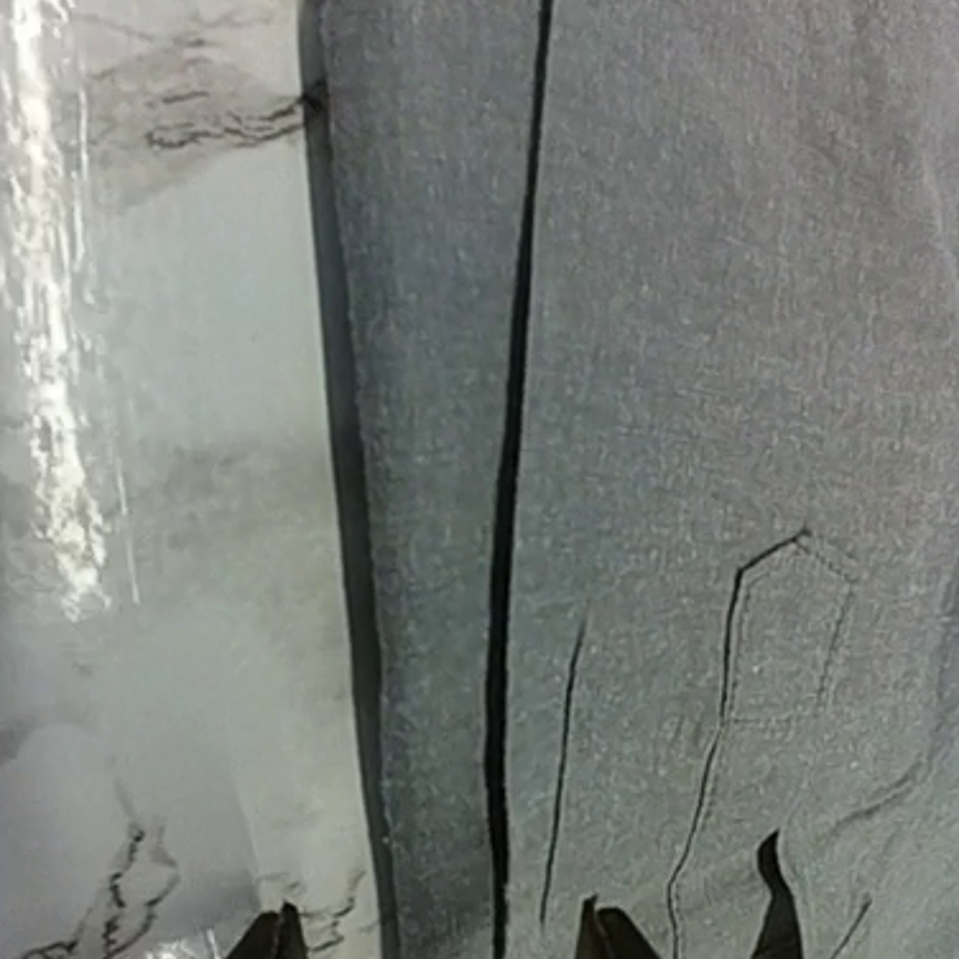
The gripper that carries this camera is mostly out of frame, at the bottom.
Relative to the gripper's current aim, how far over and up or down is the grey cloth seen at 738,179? 0.045 m to the right, 0.082 m up
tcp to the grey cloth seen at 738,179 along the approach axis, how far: ~0.067 m
